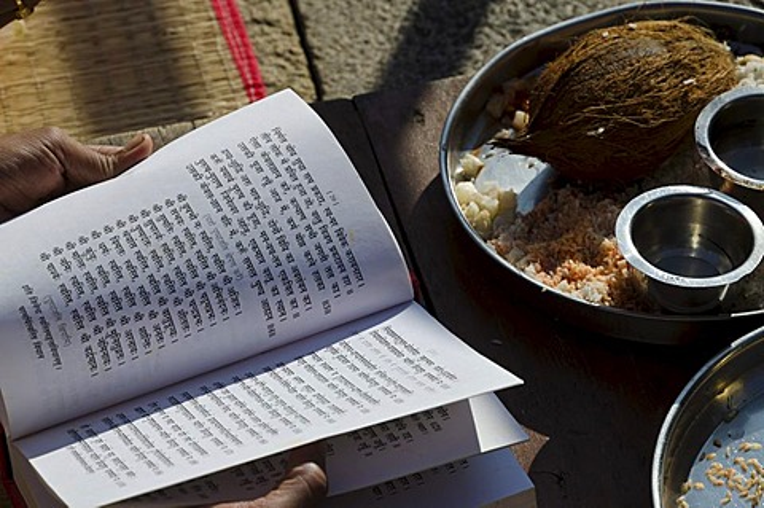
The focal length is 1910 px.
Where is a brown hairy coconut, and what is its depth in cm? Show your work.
Location: (623, 97)
Edges: (518, 152), (725, 46)
Apparent size = √((725 - 518)² + (152 - 46)²) = 233 px
Real size ≈ 15.0 cm
Depth = focal length × real size / apparent size = 1910 × 15.0 / 233 = 123.0 cm
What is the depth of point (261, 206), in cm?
115.1
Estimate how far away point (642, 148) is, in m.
1.229
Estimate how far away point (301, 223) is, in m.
1.150
